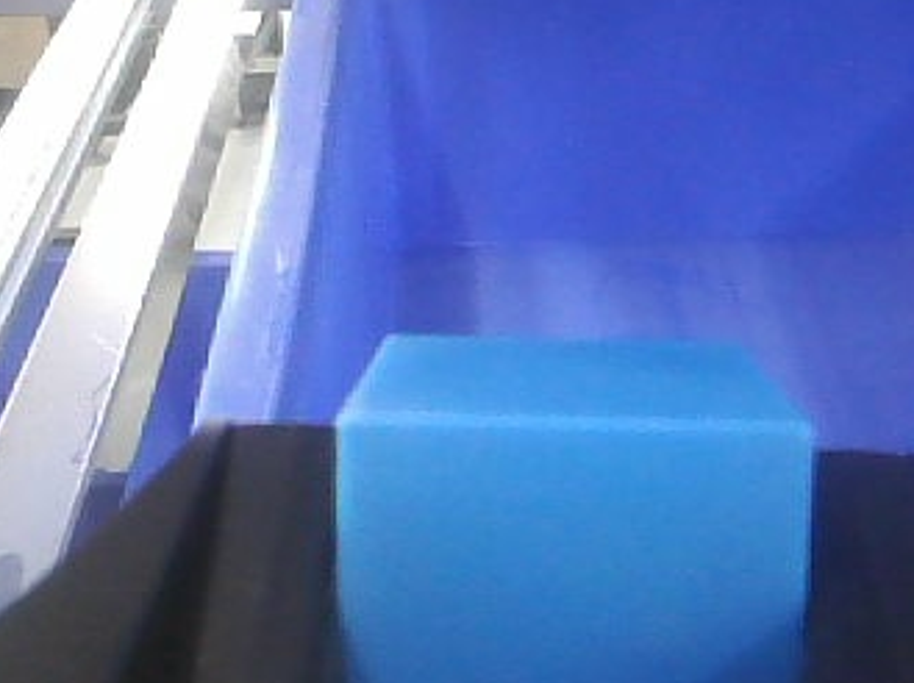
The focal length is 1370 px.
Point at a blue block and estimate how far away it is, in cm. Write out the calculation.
Position in the image: (579, 517)
Endpoints: (343, 599), (801, 599)
Apparent span = 801 - 343 = 458 px
Actual span ≈ 3.3 cm
Distance = focal length * actual span / apparent span = 1370 * 3.3 / 458 = 9.9 cm
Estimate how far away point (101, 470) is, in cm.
52.3
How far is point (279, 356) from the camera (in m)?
0.31
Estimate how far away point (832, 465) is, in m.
0.11
